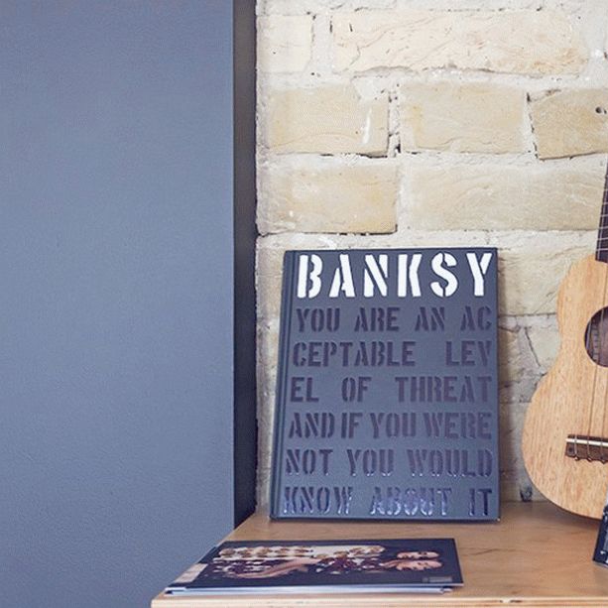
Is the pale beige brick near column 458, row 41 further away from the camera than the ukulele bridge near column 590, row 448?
Yes

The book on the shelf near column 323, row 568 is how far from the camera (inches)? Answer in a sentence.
From the lens, the book on the shelf near column 323, row 568 is about 39.4 in away.

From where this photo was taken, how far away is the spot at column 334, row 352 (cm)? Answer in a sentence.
From where the picture was taken, the spot at column 334, row 352 is about 125.5 cm away.

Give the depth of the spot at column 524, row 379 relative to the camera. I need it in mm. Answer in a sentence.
The camera sees the spot at column 524, row 379 at a depth of 1315 mm.

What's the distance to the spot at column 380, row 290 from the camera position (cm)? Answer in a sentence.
The spot at column 380, row 290 sits 127.4 cm from the camera.

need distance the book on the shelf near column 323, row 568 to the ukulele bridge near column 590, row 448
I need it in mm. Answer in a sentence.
The vector from the book on the shelf near column 323, row 568 to the ukulele bridge near column 590, row 448 has a length of 276 mm.

